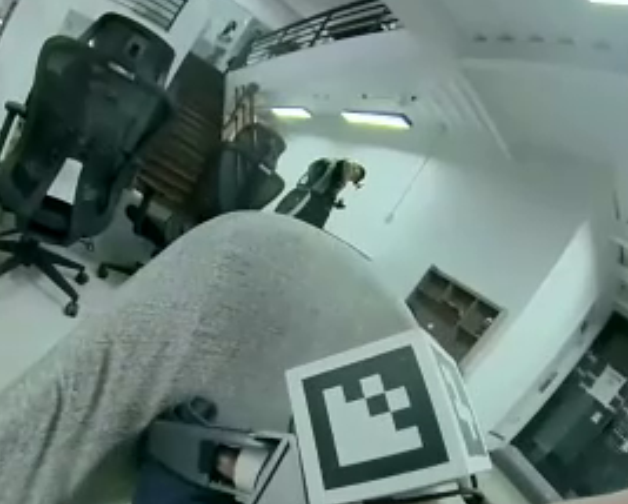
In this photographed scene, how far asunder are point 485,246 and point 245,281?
137.48 inches

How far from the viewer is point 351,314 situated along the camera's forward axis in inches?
12.23

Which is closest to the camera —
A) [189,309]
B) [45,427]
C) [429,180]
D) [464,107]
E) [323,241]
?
[45,427]

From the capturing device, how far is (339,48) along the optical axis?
423.6 centimetres

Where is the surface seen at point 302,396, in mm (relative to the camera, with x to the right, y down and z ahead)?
(-3, 64, 153)

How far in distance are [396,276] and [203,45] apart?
6365 mm

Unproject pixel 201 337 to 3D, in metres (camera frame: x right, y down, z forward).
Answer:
(-0.076, 0.057, 0.231)

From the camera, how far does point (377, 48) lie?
3797mm

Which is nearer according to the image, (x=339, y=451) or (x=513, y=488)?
(x=339, y=451)

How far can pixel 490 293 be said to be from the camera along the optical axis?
3.105 m

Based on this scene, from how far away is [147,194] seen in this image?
69.26 inches

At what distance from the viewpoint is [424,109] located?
14.060ft

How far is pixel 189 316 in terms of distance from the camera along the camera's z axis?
21.9 cm

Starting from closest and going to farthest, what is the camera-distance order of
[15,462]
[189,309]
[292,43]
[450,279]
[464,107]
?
1. [15,462]
2. [189,309]
3. [450,279]
4. [464,107]
5. [292,43]

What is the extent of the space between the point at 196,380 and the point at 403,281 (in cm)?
361.8

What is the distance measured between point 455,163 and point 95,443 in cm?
434.3

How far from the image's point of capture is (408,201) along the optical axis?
13.875ft

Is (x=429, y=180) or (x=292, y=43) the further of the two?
(x=292, y=43)

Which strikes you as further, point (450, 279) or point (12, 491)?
point (450, 279)

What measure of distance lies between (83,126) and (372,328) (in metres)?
1.258

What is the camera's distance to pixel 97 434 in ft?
0.562

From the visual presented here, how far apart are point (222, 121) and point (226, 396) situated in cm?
648.4

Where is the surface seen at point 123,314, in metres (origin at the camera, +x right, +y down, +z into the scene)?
(-0.106, 0.031, 0.179)
